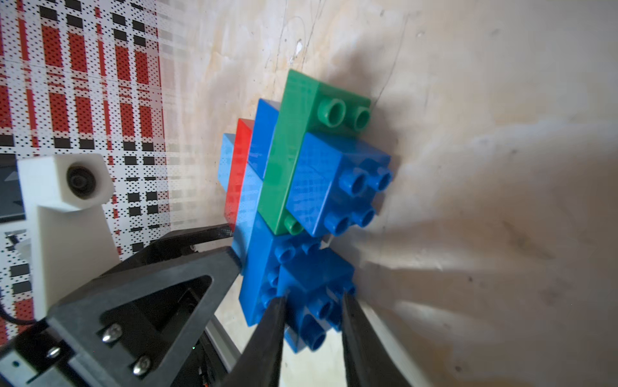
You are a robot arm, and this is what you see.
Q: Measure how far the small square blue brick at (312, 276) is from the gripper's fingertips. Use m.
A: I'd put it at 0.018 m.
